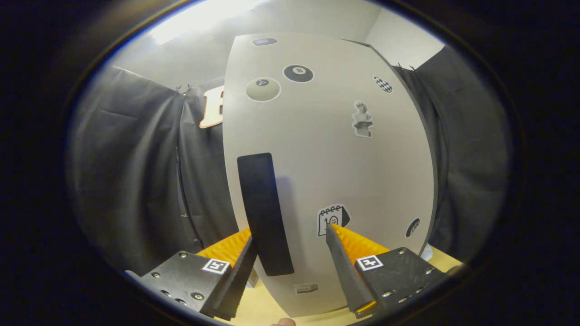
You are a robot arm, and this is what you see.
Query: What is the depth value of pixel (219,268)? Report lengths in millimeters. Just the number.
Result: 58
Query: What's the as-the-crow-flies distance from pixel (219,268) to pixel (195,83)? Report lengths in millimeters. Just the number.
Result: 1204
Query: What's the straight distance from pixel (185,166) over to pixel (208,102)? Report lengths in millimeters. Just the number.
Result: 447
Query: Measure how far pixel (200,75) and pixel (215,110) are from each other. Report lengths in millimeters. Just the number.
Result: 491
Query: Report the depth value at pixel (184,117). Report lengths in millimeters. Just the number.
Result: 685
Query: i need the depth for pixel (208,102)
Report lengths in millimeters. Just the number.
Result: 695
